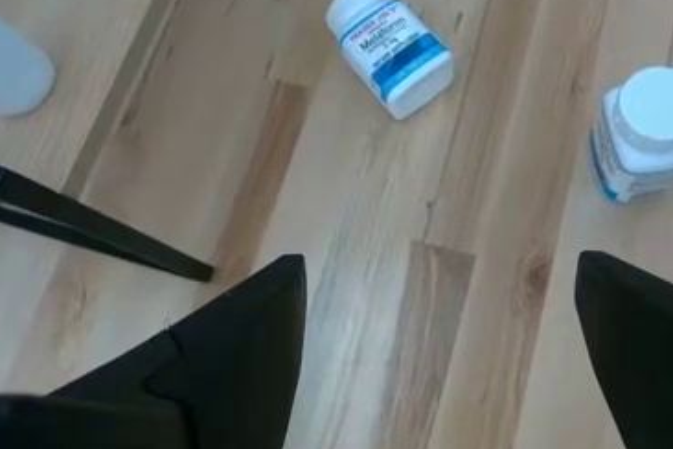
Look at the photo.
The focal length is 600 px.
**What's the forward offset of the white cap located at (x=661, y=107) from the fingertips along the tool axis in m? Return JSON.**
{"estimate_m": 0.180}

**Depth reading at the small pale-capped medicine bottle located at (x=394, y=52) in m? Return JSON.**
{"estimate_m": 0.364}

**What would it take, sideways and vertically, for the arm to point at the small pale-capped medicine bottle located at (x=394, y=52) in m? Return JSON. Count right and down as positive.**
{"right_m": -0.006, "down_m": -0.003}

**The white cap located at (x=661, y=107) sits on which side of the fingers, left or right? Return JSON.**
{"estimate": "right"}

